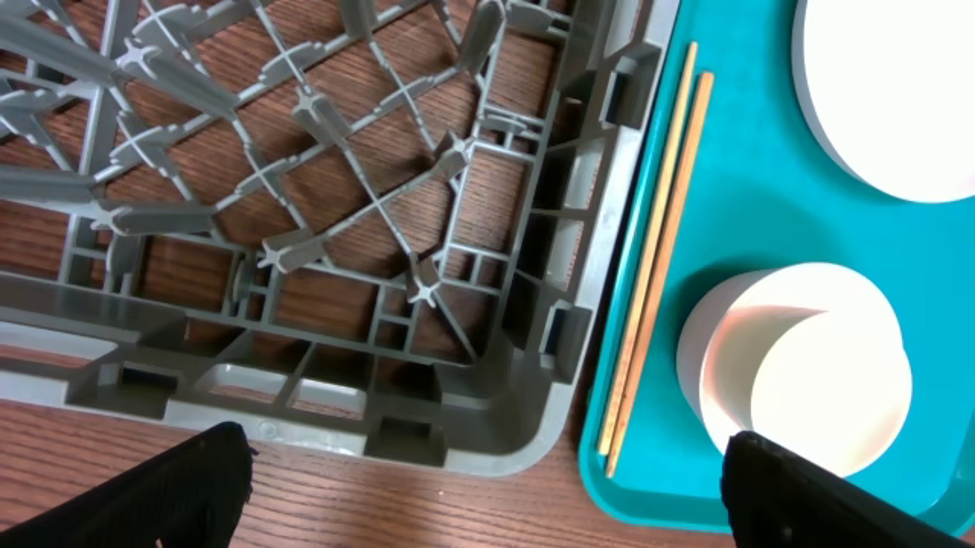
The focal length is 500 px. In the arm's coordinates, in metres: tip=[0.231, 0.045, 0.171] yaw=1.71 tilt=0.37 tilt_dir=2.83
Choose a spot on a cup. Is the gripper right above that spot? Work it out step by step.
Cup: pixel (792, 373)
Where the gripper would land: (434, 303)
Offset right in the image: about 0.148 m
Offset up in the image: about -0.021 m
Image right, in the arm's axes = (cos(yaw), sin(yaw)) = (cos(1.71), sin(1.71)) = (-0.139, 0.990)
Image up, in the arm's axes = (-sin(yaw), cos(yaw)) = (-0.990, -0.139)
Move = offset right * image right + offset up * image up = 0.148 * (-0.139, 0.990) + (-0.021) * (-0.990, -0.139) = (0.000, 0.149) m
Target = tip + move = (0.231, 0.045) + (0.000, 0.149) = (0.231, 0.194) m
Distance to move = sqrt(0.000^2 + 0.149^2) = 0.149 m
Lined up (within 0.02 m)? 0.149 >= 0.02, so no
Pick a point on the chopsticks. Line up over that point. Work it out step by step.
Chopsticks: pixel (655, 259)
Where the gripper would land: (434, 303)
Offset right in the image: about 0.126 m
Offset up in the image: about 0.021 m
Image right, in the arm's axes = (cos(yaw), sin(yaw)) = (cos(1.71), sin(1.71)) = (-0.139, 0.990)
Image up, in the arm's axes = (-sin(yaw), cos(yaw)) = (-0.990, -0.139)
Move = offset right * image right + offset up * image up = 0.126 * (-0.139, 0.990) + 0.021 * (-0.990, -0.139) = (-0.038, 0.122) m
Target = tip + move = (0.231, 0.045) + (-0.038, 0.122) = (0.193, 0.167) m
Distance to move = sqrt((-0.038)^2 + 0.122^2) = 0.128 m
Already lined up (within 0.02 m)? 0.128 >= 0.02, so no
